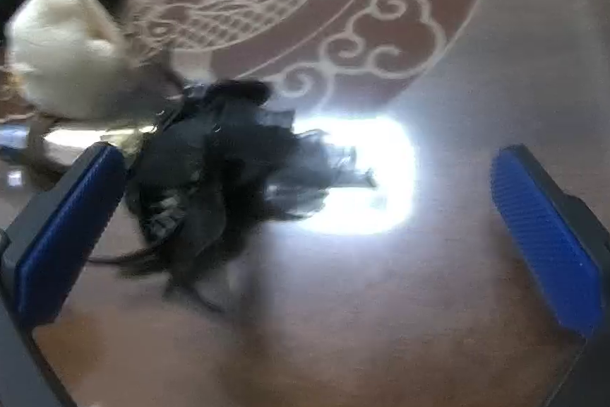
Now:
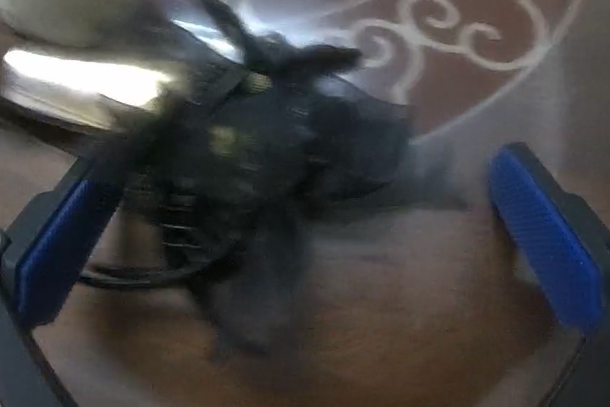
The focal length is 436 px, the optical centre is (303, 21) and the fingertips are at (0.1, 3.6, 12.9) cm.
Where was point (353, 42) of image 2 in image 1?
[282, 81]
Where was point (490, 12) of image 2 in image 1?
[393, 34]
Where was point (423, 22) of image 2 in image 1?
[336, 56]
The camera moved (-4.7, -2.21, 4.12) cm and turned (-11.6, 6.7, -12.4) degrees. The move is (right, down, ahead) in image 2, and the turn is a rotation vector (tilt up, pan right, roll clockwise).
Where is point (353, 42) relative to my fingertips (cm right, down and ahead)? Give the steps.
Match in image 1: (282, 81)
Lens distortion: small
Corrected for the turn = (282, 81) rotated by (11.6, -6.7, 12.4) degrees = (228, -18)
Shift in x = 228 - 353 = -125 px
Pixels from centre = 228 - 303 = -75 px
Depth = (focal length * move right - pixels from centre * move ahead) / shift = (436 * (-4.7) - (-75) * 4.12) / (-125) = (-2049.2 - (-309)) / (-125) = -1740.2 / (-125) = 13.9 cm
Right of the camera = (x - centre x) * depth / focal length = (353 - 303) * 13.9 / 436 = 1.6 cm
Down from the camera = (y - centre y) * depth / focal length = (42 - 21) * 13.9 / 436 = 0.7 cm
From the fingertips = (right, down, depth) - fingertips = (1.6, 0.7, 13.9) - (0.1, 3.6, 12.9) = (1.5, -2.9, 1.0) cm
Is that point where the fingertips would close? no
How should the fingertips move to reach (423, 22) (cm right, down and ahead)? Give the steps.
Match in image 1: (336, 56)
Lens distortion: small
Corrected for the turn = (336, 56) rotated by (11.6, -6.7, 12.4) degrees = (286, -31)
Shift in x = 286 - 423 = -137 px
Pixels from centre = 286 - 303 = -17 px
Depth = (focal length * move right - pixels from centre * move ahead) / shift = (436 * (-4.7) - (-17) * 4.12) / (-137) = (-2049.2 - (-70.04)) / (-137) = -1979.16 / (-137) = 14.4 cm
Right of the camera = (x - centre x) * depth / focal length = (423 - 303) * 14.4 / 436 = 4.0 cm
Down from the camera = (y - centre y) * depth / focal length = (22 - 21) * 14.4 / 436 = 0.0 cm
From the fingertips = (right, down, depth) - fingertips = (4.0, 0.0, 14.4) - (0.1, 3.6, 12.9) = (3.9, -3.6, 1.5) cm
Is that point where the fingertips would close? no
